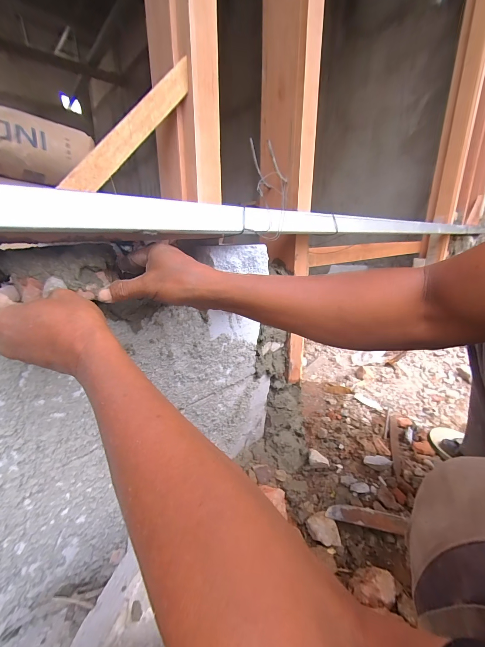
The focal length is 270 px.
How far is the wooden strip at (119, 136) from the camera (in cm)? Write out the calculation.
Opposite edges: (187, 57), (58, 188)
Real size ~ 22.2 cm
Size in the image = sqrt((187 - 58)**2 + (188 - 57)**2) = 184 px
Distance from the camera = focal length * real size / size in the image = 270 * 22.2 / 184 = 32.6 cm
